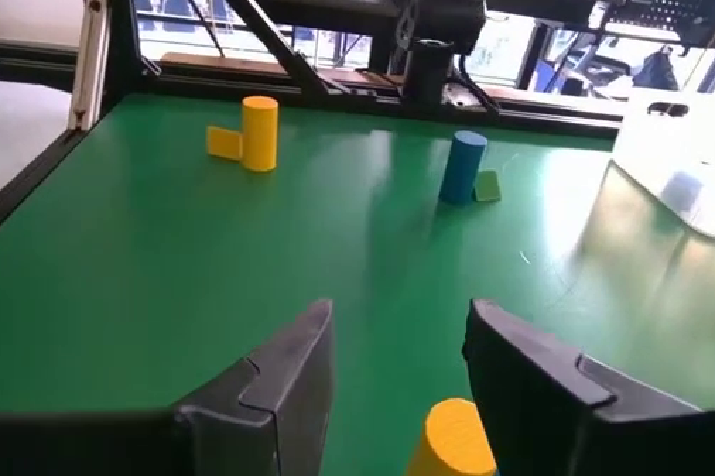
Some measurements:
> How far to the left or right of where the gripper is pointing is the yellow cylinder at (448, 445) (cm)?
Right: 1.8 cm.
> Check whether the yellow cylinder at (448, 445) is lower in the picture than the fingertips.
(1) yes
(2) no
1
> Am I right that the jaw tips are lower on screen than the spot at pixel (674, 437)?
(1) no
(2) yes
1
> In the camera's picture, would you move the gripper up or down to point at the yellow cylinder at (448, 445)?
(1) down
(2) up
1
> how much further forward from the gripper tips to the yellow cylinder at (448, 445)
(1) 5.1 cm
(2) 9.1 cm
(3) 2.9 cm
3
